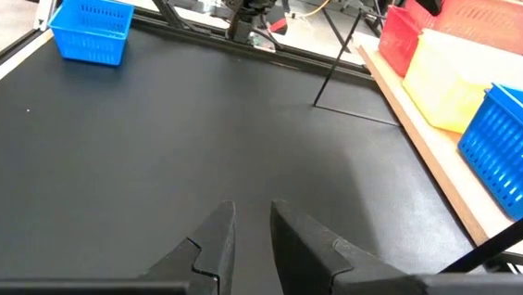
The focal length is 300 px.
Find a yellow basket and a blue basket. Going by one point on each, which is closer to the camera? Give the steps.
Yellow basket: pixel (457, 66), depth ≈ 28.2 cm
Blue basket: pixel (494, 140), depth ≈ 24.6 cm
Depths: 24.6 < 28.2
Closer: blue basket
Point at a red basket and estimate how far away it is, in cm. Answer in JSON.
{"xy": [397, 44], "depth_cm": 40.3}
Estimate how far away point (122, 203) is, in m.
0.331
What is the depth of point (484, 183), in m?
0.252
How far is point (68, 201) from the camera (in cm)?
31.6
